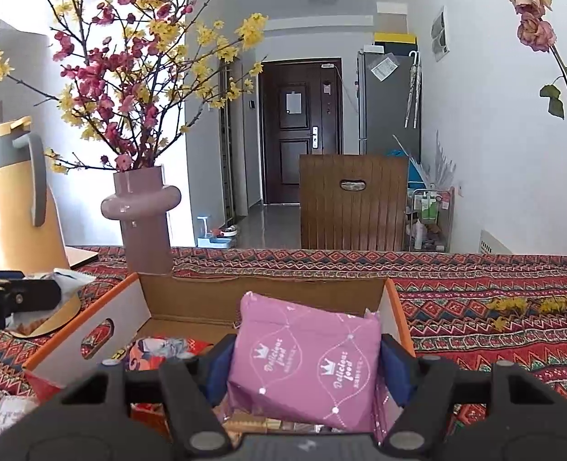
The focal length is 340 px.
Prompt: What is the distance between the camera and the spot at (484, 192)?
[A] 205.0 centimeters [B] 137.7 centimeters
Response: B

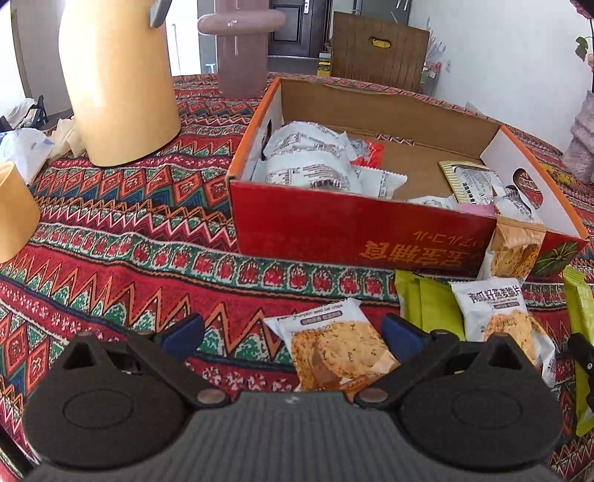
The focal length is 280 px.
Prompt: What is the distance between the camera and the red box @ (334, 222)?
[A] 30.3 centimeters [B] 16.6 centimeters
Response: B

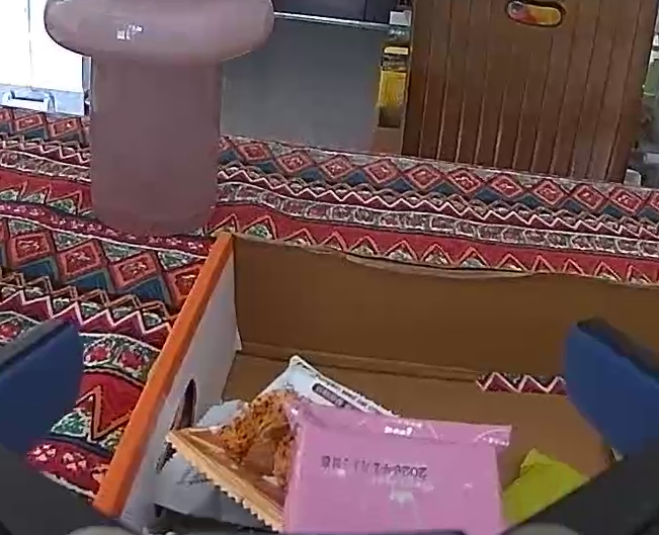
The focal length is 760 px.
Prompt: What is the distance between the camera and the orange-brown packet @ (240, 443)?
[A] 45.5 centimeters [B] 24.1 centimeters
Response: B

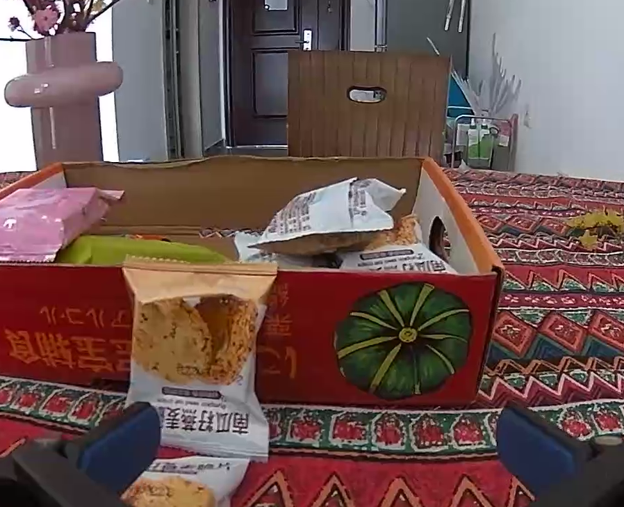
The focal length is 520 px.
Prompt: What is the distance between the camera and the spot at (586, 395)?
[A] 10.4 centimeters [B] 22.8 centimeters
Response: B

